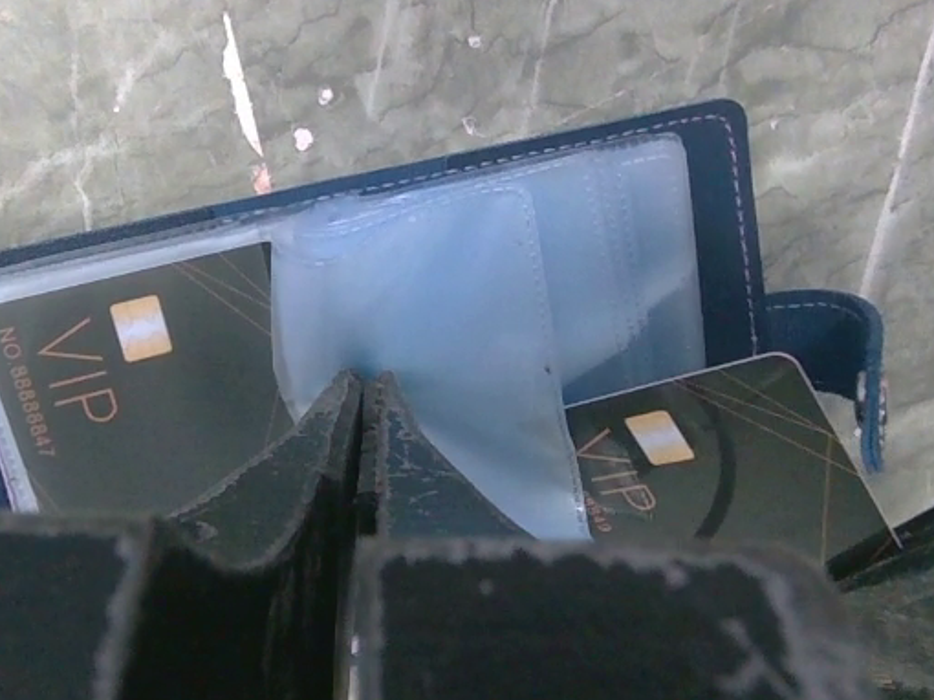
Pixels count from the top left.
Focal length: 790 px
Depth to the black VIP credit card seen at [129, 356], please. 142 mm.
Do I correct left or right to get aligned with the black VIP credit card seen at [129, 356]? Left.
